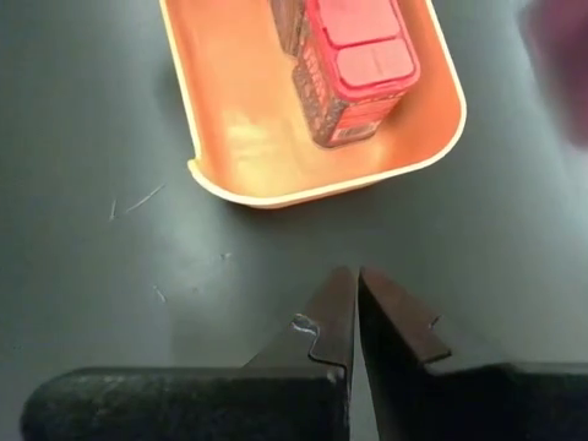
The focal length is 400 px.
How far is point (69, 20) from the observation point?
0.906ft

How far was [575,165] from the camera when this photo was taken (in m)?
0.29

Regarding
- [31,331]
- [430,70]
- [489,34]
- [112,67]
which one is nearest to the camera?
[430,70]

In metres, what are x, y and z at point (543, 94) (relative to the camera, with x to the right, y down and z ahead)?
(0.197, -0.099, 0.297)

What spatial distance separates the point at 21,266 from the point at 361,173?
8.61 inches

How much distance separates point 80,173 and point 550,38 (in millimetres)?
367

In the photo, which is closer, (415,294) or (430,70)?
(430,70)

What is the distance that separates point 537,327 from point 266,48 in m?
0.27

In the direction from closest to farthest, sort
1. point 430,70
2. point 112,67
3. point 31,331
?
point 430,70 < point 31,331 < point 112,67

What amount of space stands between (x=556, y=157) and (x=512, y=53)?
0.09 metres

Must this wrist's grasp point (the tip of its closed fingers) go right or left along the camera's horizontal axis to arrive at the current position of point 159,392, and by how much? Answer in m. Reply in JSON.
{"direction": "left", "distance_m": 0.030}

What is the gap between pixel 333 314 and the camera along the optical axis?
7.5cm

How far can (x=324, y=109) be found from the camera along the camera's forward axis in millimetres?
228

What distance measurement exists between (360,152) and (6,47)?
0.791 feet

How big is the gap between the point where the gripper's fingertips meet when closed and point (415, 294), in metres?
0.17

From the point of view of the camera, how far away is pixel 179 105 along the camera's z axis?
0.27 m

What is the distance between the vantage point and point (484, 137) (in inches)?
11.27

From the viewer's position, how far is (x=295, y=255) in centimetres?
26.1

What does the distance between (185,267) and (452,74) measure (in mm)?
192

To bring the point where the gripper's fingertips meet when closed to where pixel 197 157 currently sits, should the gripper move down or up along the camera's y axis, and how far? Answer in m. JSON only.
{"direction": "up", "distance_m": 0.049}

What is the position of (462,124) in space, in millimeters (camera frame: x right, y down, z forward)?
(87, -49, 198)

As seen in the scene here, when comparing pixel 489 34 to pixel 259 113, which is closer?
pixel 259 113

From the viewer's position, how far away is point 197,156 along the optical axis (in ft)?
0.65

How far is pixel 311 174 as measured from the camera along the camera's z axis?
26.9cm

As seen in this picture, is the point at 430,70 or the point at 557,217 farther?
the point at 557,217

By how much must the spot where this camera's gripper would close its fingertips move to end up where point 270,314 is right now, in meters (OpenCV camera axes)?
(-0.034, 0.041, 0.145)

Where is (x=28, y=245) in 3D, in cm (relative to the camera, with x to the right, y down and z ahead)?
(-15.9, 1.5, 25.0)
